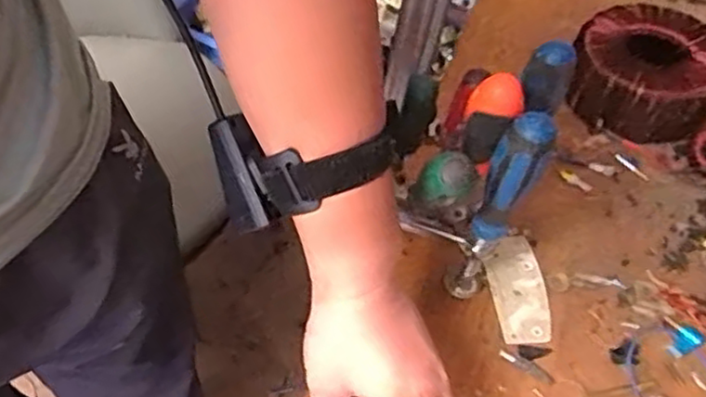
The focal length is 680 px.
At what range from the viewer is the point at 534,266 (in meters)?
0.597

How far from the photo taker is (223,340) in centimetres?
129.7

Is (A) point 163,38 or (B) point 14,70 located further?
(A) point 163,38

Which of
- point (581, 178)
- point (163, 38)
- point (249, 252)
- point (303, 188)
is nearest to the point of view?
point (303, 188)

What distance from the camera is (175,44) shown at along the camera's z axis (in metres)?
1.129

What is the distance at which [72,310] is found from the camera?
1.621ft

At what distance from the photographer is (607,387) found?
53.6 cm

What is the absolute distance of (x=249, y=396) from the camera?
1.247 metres

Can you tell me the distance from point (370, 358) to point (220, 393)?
36.36 inches

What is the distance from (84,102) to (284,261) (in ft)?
3.140

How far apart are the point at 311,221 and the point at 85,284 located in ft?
0.748

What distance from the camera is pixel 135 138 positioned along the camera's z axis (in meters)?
0.535

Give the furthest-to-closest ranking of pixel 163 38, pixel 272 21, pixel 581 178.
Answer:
pixel 163 38 > pixel 581 178 > pixel 272 21

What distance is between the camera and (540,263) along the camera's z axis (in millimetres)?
606

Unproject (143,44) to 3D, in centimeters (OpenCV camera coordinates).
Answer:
(-35.6, -25.6, 111.9)

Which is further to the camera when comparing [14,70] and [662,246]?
[662,246]

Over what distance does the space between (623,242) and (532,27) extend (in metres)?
0.293

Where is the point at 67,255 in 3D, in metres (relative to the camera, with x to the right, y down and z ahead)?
(-0.216, 0.043, 0.480)

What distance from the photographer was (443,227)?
533mm

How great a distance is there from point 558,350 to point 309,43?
0.354 metres

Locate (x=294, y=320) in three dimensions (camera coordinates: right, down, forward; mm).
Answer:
(-124, 251, 1355)

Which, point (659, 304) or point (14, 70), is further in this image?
point (659, 304)

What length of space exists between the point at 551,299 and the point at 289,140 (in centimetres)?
32.5
